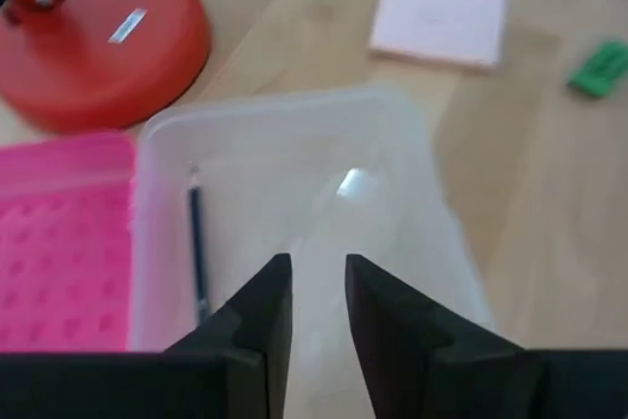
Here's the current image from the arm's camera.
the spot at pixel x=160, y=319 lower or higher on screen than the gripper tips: Lower.
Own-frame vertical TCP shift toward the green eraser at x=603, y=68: Up.
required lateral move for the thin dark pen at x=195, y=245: Left.
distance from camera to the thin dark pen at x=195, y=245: 19.4 cm.
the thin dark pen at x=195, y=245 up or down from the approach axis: Down.
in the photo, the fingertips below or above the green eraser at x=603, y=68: Below.
